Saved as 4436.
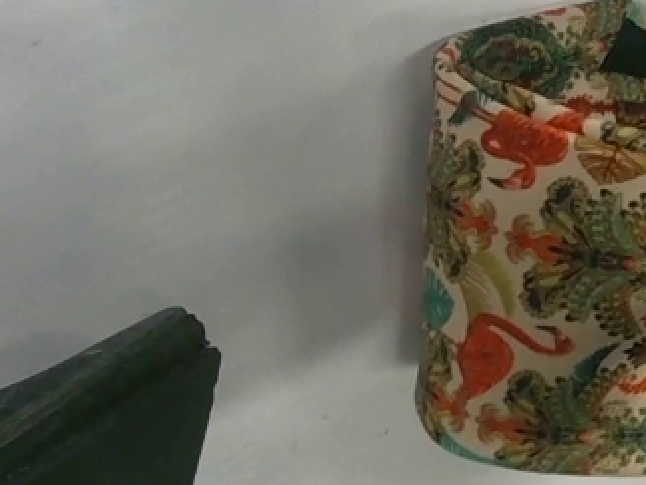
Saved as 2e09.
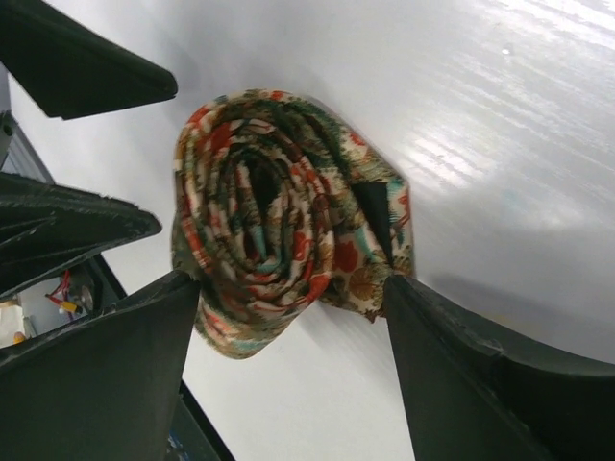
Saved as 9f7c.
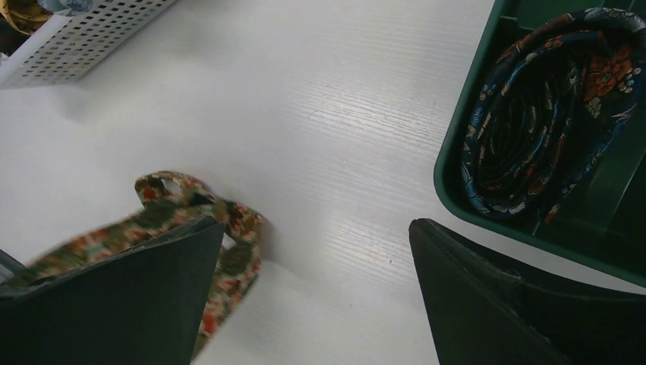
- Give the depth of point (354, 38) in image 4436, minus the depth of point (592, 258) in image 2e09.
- 0.06 m.
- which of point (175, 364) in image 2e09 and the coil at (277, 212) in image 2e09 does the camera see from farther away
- The coil at (277, 212) in image 2e09.
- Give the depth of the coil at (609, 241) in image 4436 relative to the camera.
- 0.15 m.
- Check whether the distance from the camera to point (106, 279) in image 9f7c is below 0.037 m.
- Nope.
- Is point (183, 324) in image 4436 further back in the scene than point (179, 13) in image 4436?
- Nope.
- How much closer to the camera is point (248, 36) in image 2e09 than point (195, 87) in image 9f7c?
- 0.17 m.
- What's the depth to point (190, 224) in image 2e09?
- 0.15 m.
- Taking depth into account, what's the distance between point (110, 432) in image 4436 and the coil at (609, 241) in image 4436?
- 0.09 m.
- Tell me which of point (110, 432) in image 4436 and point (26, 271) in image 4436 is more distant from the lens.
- Point (26, 271) in image 4436.
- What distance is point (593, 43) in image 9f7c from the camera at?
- 0.16 m.
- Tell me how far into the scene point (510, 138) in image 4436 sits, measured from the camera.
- 0.15 m.
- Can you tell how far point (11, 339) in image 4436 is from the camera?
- 0.17 m.
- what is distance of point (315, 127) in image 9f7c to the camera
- 0.32 m.
